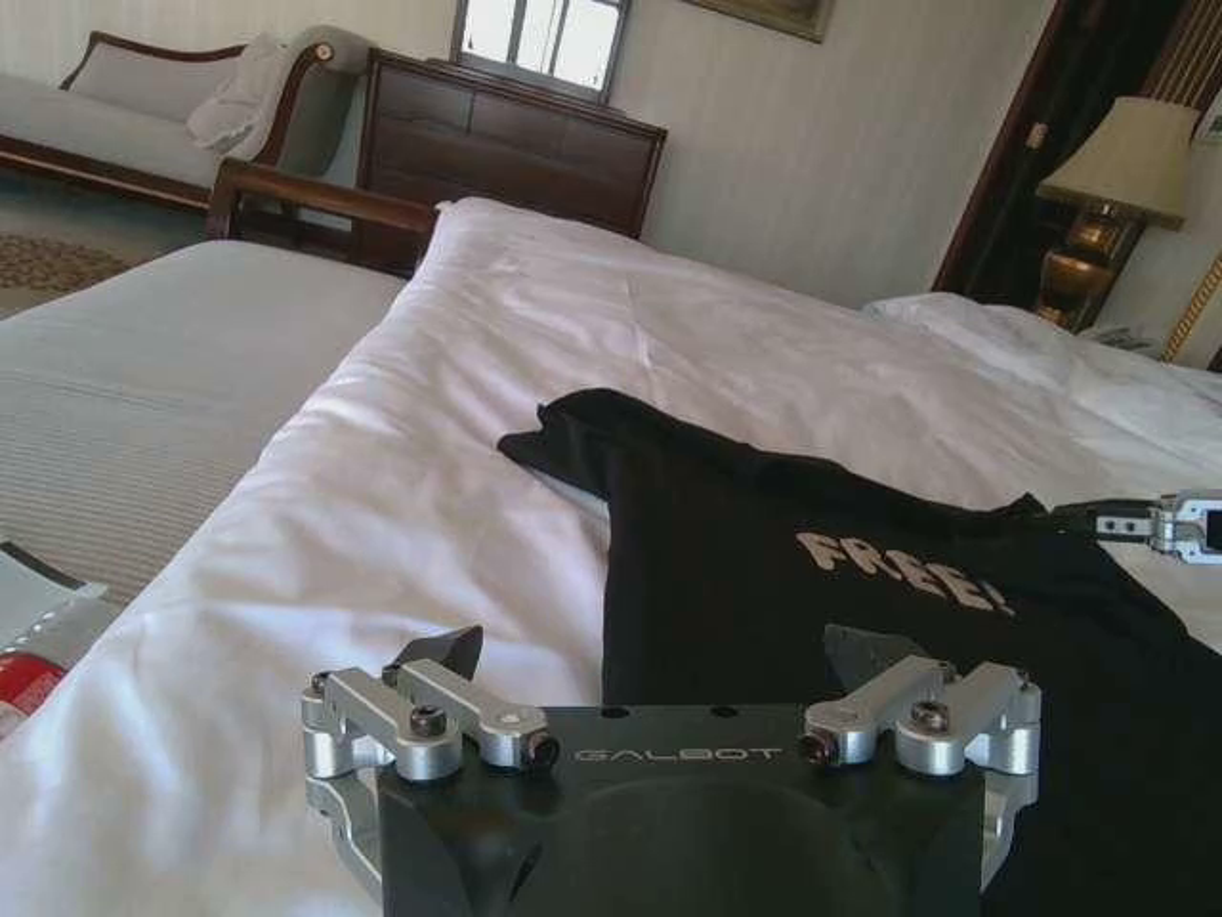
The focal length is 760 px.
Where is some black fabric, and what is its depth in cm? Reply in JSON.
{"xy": [728, 530], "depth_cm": 51.2}
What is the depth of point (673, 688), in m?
0.355
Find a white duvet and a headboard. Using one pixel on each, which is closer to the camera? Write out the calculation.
White duvet: at (379, 526), depth ≈ 43.3 cm
Headboard: at (455, 132), depth ≈ 290.9 cm
Compare the depths: 43.3 < 290.9
Answer: white duvet
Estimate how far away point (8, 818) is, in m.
0.247
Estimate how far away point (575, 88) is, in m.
3.264
